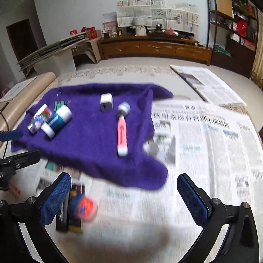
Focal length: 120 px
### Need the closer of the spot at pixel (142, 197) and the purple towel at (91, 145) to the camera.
That's the spot at pixel (142, 197).

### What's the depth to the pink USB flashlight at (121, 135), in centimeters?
21 cm from the camera.

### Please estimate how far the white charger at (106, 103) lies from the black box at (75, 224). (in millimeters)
About 231 mm apart.

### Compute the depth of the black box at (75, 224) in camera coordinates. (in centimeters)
It's roughly 12 cm from the lens.

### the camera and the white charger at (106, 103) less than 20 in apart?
Yes.

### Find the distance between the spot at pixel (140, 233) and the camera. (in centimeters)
I'd estimate 12 cm.

